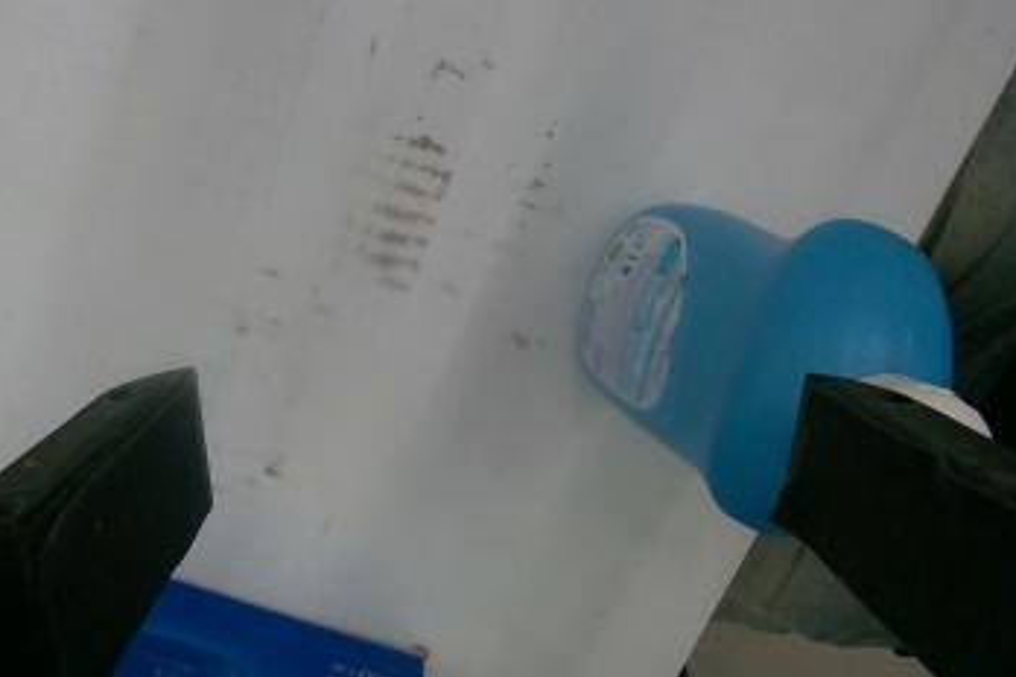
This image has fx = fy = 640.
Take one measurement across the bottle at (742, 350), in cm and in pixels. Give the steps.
Real size ~ 8.5 cm
Opposite edges: (657, 435), (870, 223)
Apparent size = sqrt((870 - 657)**2 + (435 - 223)**2) = 301 px
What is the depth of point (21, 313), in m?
0.31
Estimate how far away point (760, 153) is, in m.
0.29
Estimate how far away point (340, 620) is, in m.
0.35
